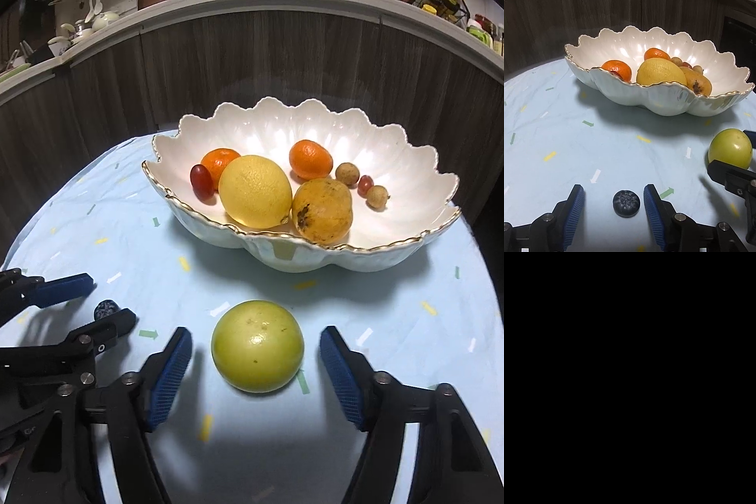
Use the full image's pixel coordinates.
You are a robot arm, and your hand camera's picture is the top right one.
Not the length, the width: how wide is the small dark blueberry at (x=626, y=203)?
2.1 centimetres
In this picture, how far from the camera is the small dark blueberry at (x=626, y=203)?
11.0 centimetres
